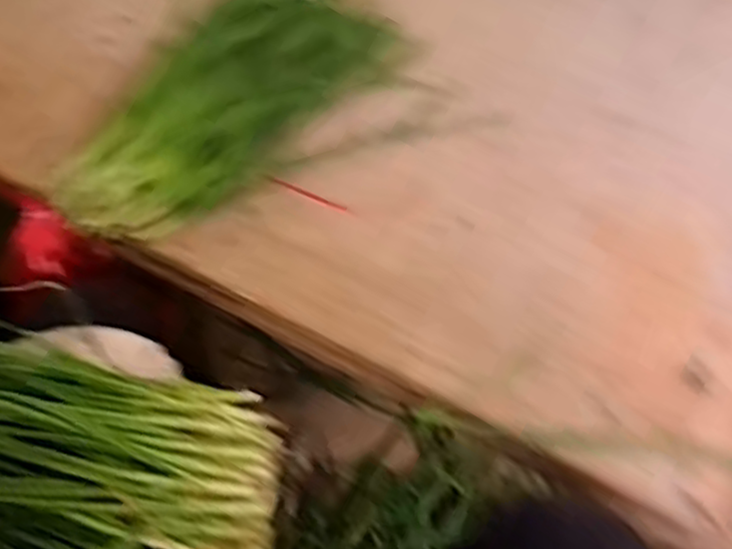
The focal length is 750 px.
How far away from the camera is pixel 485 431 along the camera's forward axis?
0.520 m

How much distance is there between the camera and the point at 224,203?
581mm

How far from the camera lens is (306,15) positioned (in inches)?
27.95

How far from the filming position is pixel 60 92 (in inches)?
25.63

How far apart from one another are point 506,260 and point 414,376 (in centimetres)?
12.6

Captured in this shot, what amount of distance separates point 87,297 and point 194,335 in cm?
14.2

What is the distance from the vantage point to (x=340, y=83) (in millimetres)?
661

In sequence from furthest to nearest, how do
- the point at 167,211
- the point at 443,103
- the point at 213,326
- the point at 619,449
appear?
1. the point at 213,326
2. the point at 443,103
3. the point at 167,211
4. the point at 619,449

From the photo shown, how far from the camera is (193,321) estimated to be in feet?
3.004

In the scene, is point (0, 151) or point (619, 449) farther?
point (0, 151)

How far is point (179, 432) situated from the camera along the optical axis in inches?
17.42

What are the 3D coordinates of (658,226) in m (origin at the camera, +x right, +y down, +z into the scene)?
(0.219, -0.040, 0.598)

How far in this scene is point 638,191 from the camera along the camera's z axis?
616 mm

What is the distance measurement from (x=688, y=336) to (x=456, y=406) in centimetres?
17.1

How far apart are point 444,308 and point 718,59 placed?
37.6 cm

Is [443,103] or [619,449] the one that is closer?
[619,449]

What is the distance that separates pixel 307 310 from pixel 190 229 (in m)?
0.111

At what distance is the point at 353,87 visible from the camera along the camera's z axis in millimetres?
663

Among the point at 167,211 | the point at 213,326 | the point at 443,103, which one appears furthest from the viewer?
the point at 213,326

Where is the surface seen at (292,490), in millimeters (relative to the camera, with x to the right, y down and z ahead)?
(-84, 230, 839)

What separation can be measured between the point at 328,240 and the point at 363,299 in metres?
0.057

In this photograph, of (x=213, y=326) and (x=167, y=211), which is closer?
(x=167, y=211)

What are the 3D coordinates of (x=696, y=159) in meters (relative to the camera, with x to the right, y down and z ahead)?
(0.266, -0.097, 0.637)
